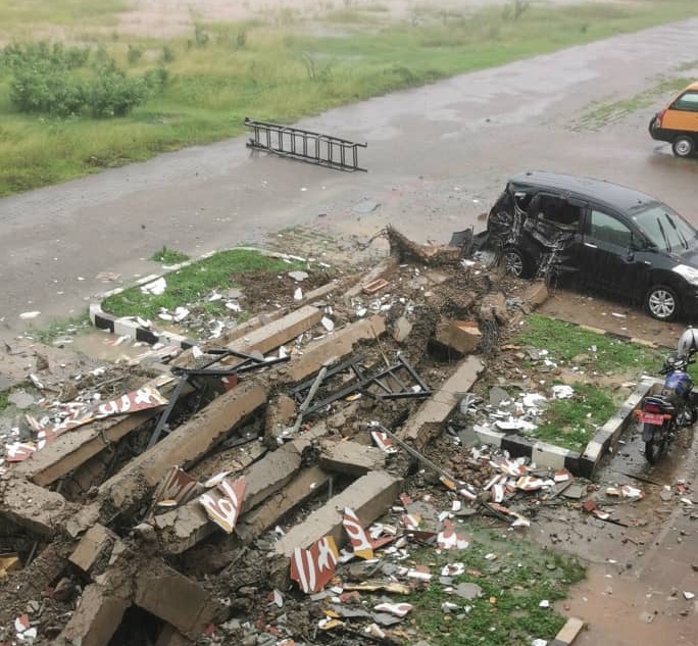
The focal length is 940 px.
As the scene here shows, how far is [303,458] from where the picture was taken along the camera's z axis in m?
9.02

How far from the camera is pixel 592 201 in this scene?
46.7 ft

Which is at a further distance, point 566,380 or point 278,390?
point 566,380

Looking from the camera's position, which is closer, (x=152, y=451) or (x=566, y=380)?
(x=152, y=451)

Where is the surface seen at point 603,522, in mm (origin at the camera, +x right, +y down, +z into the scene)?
(2475, 1934, 9133)

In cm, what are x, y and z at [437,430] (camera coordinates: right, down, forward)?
(95, 115, 1008)

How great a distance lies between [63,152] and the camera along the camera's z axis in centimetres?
2227

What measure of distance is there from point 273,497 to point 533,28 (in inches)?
1606

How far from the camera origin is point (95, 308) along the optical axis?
45.5 ft

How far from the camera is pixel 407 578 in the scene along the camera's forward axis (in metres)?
8.12

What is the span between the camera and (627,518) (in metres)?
9.19

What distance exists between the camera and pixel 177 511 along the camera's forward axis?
7777mm

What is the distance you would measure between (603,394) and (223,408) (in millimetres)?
4776

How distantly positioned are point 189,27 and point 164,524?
37928 mm

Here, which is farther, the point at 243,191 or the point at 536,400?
the point at 243,191

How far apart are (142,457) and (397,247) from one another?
21.5 ft

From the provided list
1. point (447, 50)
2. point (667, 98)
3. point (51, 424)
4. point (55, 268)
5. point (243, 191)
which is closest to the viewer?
point (51, 424)

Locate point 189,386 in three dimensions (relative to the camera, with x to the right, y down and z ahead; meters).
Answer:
(-1.67, 0.66, 9.82)

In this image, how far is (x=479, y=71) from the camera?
1364 inches

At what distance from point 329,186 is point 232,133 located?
542cm

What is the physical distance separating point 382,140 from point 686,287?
12.7 metres

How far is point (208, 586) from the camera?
7.62 metres

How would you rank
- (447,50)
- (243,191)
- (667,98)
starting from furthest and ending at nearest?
(447,50) → (667,98) → (243,191)
